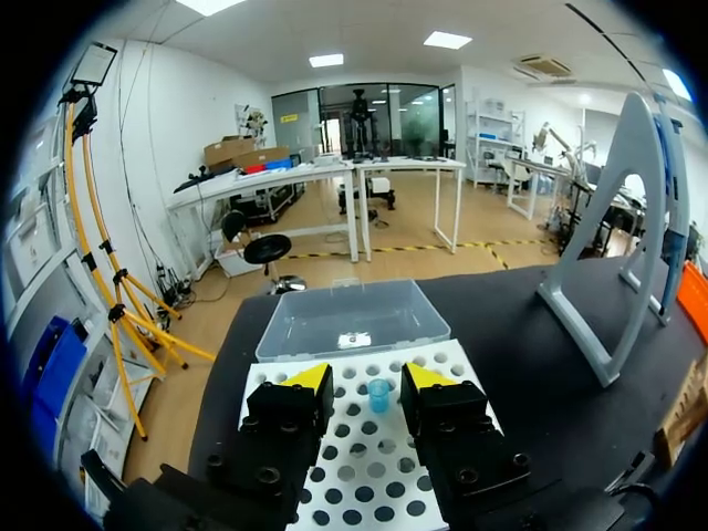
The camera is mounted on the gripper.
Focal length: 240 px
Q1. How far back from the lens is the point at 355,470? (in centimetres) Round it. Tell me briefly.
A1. About 8 centimeters.

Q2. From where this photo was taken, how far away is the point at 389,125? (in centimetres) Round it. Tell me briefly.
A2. Estimated at 466 centimeters.

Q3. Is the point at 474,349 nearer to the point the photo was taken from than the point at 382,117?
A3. yes

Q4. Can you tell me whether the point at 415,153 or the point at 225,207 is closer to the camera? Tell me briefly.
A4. I'd say the point at 225,207.

